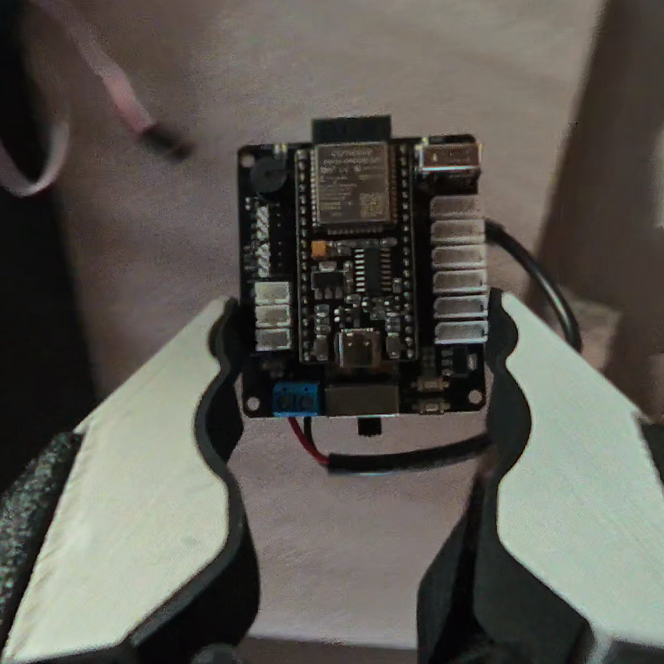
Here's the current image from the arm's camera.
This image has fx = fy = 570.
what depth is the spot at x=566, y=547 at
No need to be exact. 7 centimeters
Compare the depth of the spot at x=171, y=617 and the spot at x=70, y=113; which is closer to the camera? the spot at x=171, y=617
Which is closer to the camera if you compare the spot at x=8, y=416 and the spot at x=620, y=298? the spot at x=8, y=416
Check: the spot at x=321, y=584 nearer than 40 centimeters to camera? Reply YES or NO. YES
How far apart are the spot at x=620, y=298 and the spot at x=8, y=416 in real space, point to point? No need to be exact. 23 centimeters
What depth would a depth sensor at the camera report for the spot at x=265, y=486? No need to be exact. 21 centimeters
